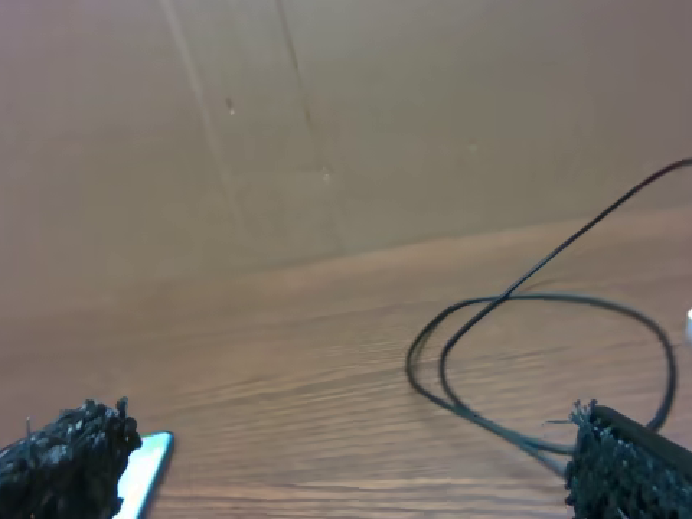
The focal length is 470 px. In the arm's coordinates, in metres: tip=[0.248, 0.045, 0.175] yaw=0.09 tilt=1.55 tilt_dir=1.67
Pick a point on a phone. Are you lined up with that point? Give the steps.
Phone: pixel (149, 460)
Spot straight below the gripper: below the picture
Gap right in the picture ≈ -0.209 m
Gap up in the picture ≈ 0.187 m
Picture right, in the arm's axes = (cos(yaw), sin(yaw)) = (cos(0.09), sin(0.09)) = (0.996, 0.090)
Picture up, in the arm's axes = (-sin(yaw), cos(yaw)) = (-0.090, 0.996)
Move = gap right · picture right + gap up · picture up = -0.209 · (0.996, 0.090) + 0.187 · (-0.090, 0.996) = (-0.225, 0.167) m
New position = tip + move = (0.248, 0.045) + (-0.225, 0.167) = (0.023, 0.212) m
Distance to move = √((-0.225)² + 0.167²) = 0.280 m
Lined up (within 0.02 m)? 0.280 ≥ 0.02, so no
